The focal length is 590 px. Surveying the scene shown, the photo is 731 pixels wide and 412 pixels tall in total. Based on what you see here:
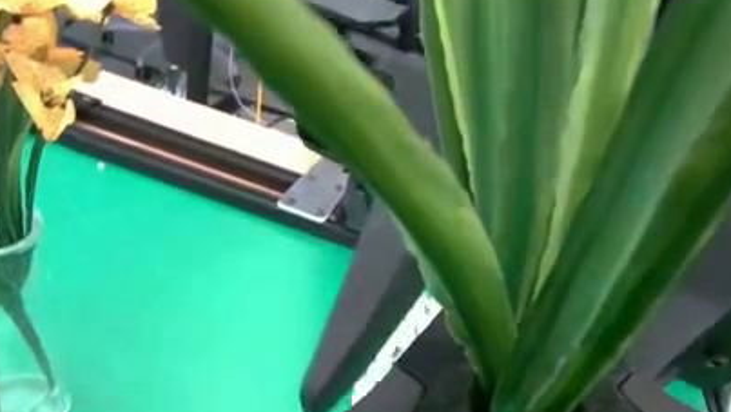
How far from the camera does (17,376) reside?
0.33 m

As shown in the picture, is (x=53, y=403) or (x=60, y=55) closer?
(x=60, y=55)

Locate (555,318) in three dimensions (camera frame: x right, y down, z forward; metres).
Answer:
(0.023, 0.013, 0.067)

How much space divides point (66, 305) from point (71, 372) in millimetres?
65

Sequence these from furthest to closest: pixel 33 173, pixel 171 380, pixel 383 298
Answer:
pixel 171 380 → pixel 33 173 → pixel 383 298

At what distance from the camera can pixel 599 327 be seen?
64mm

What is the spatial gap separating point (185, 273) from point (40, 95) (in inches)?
11.83

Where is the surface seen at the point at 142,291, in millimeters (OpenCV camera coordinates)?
(-172, 67, 480)

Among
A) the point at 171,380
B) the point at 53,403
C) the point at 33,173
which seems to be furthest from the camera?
the point at 171,380

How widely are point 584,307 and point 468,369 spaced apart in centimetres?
1.8

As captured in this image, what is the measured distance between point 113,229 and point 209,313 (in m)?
0.13

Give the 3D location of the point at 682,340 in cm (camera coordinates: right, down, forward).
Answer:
(6.1, 2.6, 10.6)

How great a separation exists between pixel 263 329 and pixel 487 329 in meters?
0.42

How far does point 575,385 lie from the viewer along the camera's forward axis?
0.07m

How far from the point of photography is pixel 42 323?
43.6 cm

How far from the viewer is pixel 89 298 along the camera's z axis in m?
0.47

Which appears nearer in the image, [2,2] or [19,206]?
[2,2]

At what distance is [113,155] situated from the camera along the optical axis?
620 mm

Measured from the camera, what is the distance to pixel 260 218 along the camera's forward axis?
59.4 centimetres

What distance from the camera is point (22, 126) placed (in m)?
0.25

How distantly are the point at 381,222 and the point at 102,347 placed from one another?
36.8cm

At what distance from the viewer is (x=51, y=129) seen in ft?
0.74

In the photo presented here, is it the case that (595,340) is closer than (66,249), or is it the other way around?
(595,340)
